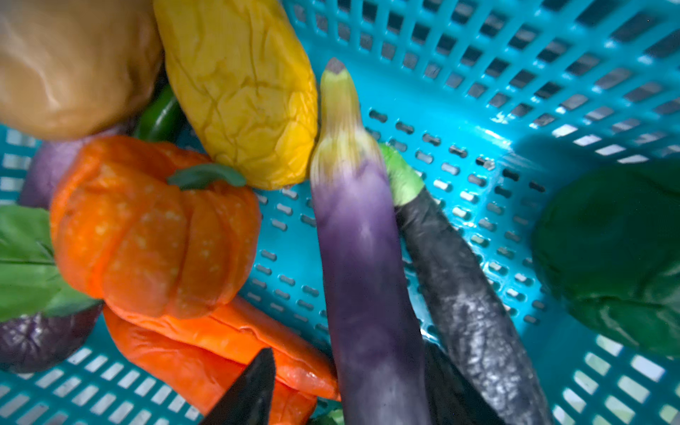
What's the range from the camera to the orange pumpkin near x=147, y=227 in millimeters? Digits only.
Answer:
71
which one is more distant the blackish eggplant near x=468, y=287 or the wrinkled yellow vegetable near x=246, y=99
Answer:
blackish eggplant
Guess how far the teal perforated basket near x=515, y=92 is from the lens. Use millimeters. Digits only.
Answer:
90
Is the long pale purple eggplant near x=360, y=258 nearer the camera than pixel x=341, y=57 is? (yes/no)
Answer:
yes
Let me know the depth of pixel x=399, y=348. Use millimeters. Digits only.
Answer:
83
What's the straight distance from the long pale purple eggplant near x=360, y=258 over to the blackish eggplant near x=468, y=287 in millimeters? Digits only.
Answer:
50
